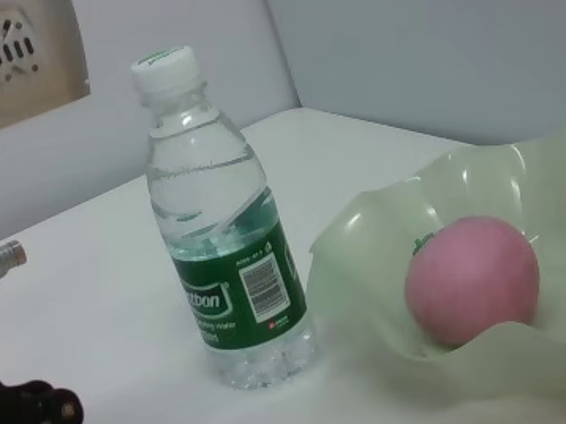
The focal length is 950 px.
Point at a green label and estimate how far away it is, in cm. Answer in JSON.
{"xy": [247, 296], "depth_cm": 47.4}
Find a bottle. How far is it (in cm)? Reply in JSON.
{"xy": [211, 198], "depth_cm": 45.9}
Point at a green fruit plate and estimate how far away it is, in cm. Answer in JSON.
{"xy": [555, 185], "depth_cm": 54.2}
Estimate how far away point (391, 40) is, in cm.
76.3
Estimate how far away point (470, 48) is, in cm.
68.7
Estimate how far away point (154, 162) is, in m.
0.465
